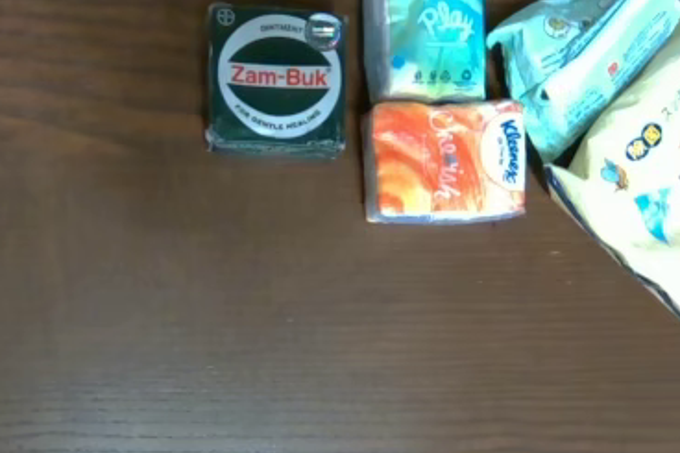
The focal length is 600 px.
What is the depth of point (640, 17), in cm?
27.4
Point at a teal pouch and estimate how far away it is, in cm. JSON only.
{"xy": [584, 37], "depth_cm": 27.0}
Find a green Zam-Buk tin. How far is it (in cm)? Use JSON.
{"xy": [278, 47], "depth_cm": 27.0}
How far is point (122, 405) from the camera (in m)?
0.289
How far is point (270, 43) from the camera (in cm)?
27.0
